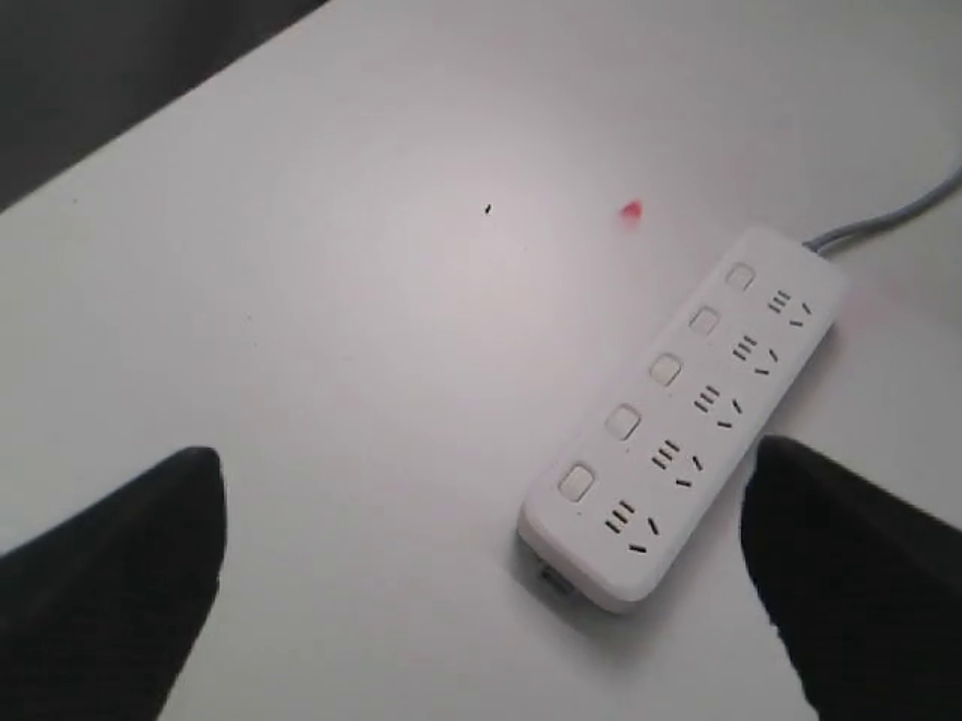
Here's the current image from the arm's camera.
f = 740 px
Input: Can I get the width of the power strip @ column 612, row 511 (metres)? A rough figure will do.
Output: 0.07
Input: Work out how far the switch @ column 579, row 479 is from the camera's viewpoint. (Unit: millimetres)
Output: 354
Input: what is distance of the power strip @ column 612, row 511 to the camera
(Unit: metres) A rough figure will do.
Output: 0.35
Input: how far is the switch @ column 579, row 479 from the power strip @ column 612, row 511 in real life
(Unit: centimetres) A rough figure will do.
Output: 2
